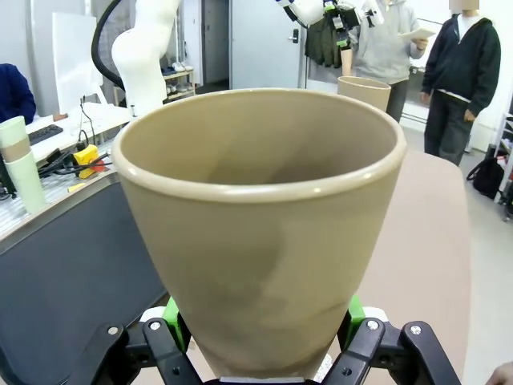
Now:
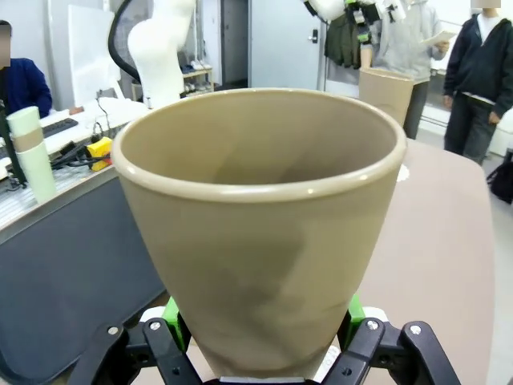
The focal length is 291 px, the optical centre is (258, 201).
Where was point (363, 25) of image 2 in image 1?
[342, 30]
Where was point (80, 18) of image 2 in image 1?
[64, 25]
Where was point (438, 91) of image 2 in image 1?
[417, 87]
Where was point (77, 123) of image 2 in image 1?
[62, 129]
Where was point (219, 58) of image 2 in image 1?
[200, 58]
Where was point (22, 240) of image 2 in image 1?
[19, 251]
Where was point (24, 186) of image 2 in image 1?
[13, 195]
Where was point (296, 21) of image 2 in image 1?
[277, 20]
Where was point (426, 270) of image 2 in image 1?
[402, 269]
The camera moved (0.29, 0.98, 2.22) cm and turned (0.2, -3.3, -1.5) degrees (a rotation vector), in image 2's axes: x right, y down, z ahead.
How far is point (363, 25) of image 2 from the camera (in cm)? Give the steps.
Same point in image 1: (342, 30)
Lens distortion: too large to triangulate
Depth ≈ 59.7 cm
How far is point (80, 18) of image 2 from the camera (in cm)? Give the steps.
Same point in image 1: (64, 25)
Lens distortion: too large to triangulate
Depth ≈ 71.5 cm
